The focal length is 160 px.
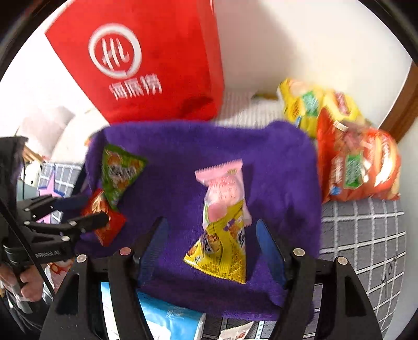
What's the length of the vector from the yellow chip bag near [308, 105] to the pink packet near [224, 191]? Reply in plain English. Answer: Between the yellow chip bag near [308, 105] and the pink packet near [224, 191], the distance is 16.8 cm.
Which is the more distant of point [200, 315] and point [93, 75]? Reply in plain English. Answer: Checking point [200, 315] against point [93, 75], the farther from the camera turns out to be point [93, 75].
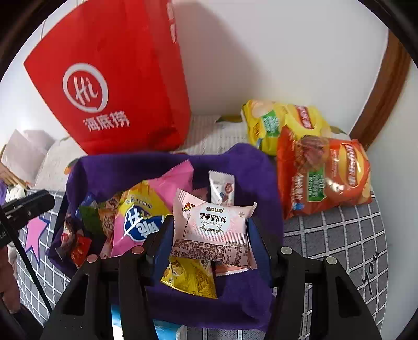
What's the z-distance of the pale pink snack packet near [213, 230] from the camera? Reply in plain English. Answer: The picture puts the pale pink snack packet near [213, 230] at a depth of 10.9 cm.
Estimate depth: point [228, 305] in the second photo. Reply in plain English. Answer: From where the picture was taken, point [228, 305] in the second photo is about 14.3 cm away.
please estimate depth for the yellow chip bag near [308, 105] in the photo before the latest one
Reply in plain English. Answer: The yellow chip bag near [308, 105] in the photo before the latest one has a depth from the camera of 17.8 cm.
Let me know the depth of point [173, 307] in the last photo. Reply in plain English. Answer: The camera is separated from point [173, 307] in the last photo by 14.2 cm.
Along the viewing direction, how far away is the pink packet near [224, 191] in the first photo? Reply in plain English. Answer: From the lens, the pink packet near [224, 191] in the first photo is about 17.1 cm away.
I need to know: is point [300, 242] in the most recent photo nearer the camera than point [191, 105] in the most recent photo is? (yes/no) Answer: Yes
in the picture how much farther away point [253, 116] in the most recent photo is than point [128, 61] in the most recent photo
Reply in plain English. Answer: Behind point [128, 61] in the most recent photo, at a greater camera distance, sits point [253, 116] in the most recent photo, by 11.9 cm.
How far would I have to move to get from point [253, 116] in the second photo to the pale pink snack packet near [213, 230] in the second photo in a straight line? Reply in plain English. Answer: The estimated distance from the pale pink snack packet near [213, 230] in the second photo to point [253, 116] in the second photo is 19.8 cm.
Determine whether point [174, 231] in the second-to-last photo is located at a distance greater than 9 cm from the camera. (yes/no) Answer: Yes
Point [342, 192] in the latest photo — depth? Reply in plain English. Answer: The estimated depth of point [342, 192] in the latest photo from the camera is 17.0 cm.
